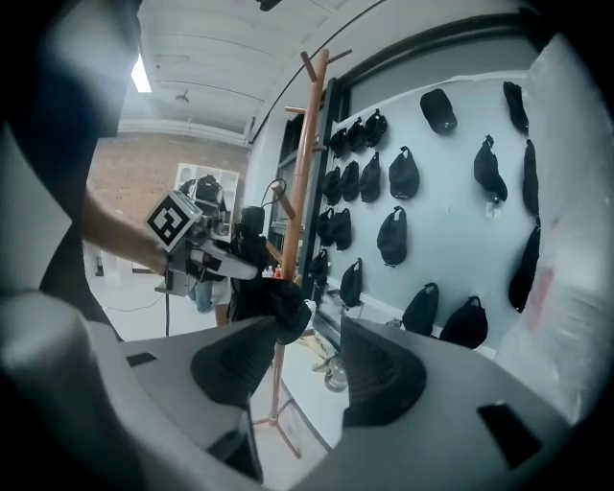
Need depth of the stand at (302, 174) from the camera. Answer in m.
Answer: 0.303m, roughly.
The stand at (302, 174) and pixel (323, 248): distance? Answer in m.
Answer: Somewhere around 0.799m.
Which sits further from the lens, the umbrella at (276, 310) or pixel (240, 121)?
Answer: Looks like pixel (240, 121).
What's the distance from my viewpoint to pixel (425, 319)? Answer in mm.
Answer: That's 442mm.
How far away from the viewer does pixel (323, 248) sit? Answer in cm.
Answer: Maybe 107.0cm.
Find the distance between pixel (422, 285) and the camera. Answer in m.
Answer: 0.525m from the camera.
